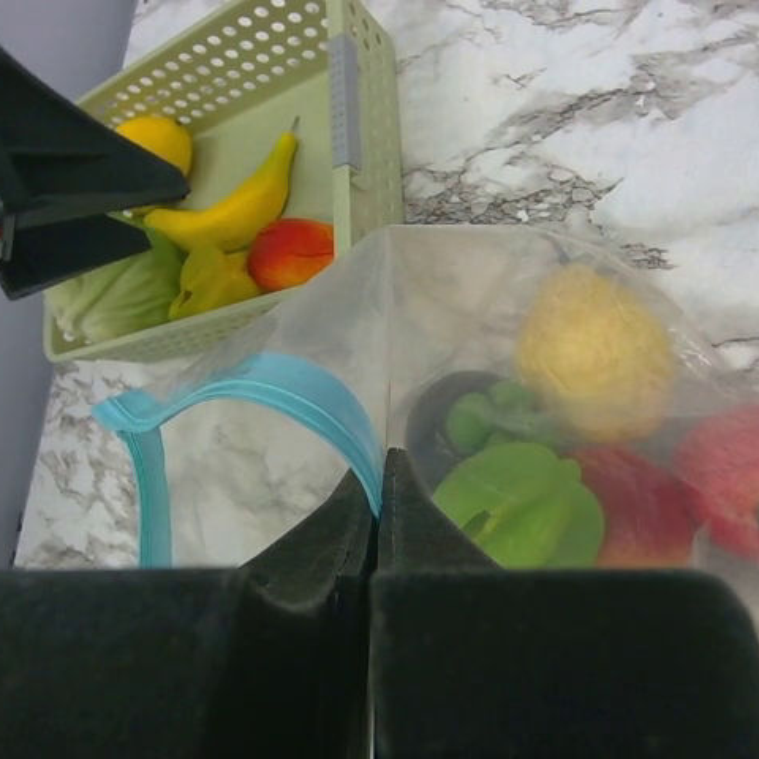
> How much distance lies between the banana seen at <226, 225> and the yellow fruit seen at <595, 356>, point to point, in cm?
28.1
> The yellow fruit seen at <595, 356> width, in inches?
3.6
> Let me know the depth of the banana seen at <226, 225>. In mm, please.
445
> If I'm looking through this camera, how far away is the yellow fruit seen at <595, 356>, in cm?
30.6
